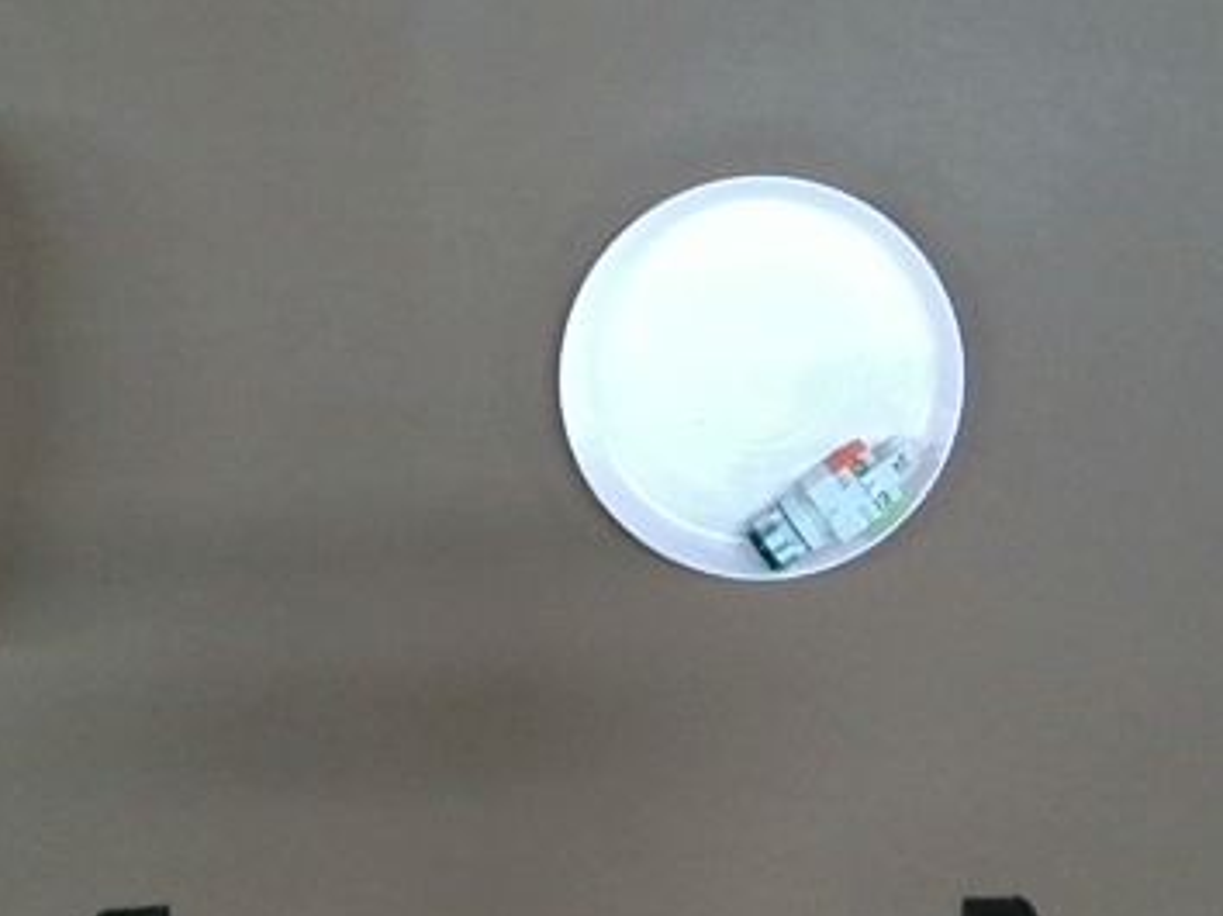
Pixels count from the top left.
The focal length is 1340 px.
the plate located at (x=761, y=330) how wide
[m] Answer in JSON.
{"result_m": 0.184}
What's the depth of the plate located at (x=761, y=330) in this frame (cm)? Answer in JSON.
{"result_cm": 62.1}
